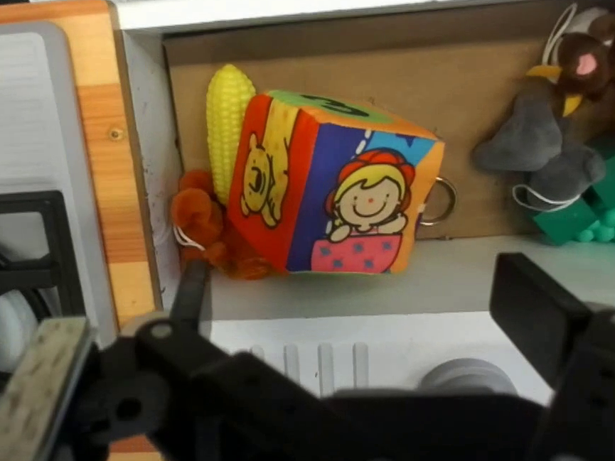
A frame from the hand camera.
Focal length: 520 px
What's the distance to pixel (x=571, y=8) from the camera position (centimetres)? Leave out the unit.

30.1

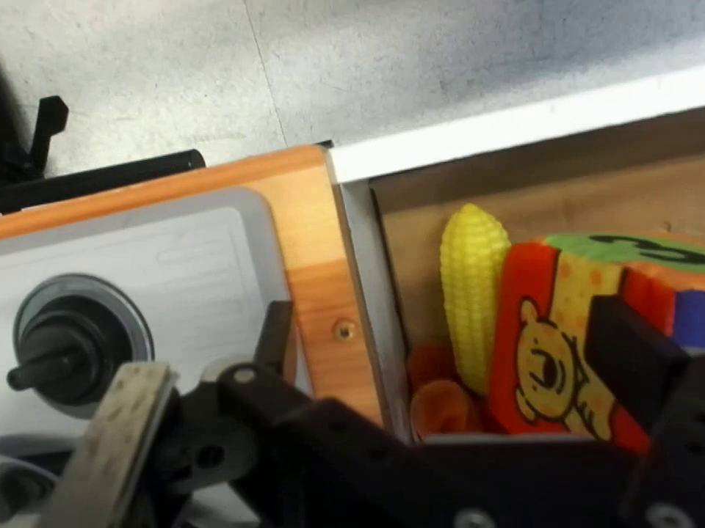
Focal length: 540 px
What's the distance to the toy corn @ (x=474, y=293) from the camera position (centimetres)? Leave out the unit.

23.1

